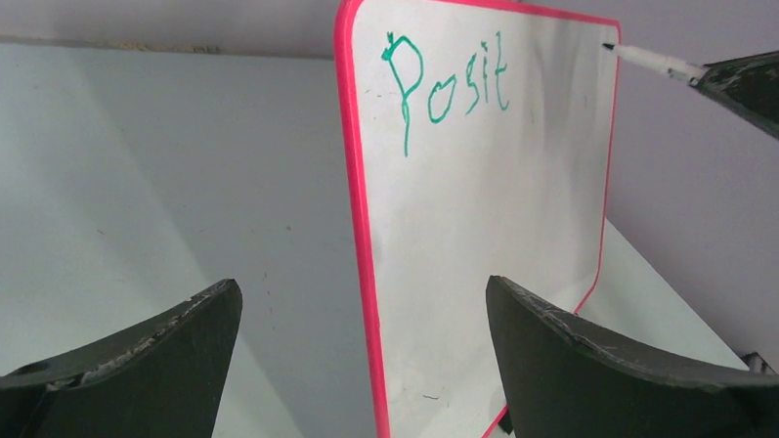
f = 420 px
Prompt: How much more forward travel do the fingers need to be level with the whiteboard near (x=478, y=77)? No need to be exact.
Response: 14 centimetres.

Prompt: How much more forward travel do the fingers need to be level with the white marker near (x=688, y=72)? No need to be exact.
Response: 15 centimetres.

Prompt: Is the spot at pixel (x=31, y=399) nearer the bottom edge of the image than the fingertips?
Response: Yes.

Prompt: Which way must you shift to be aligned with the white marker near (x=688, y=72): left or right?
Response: Right.

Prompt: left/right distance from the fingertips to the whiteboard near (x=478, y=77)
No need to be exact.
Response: 7 centimetres to the right.

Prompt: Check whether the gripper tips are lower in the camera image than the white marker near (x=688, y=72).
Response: Yes.

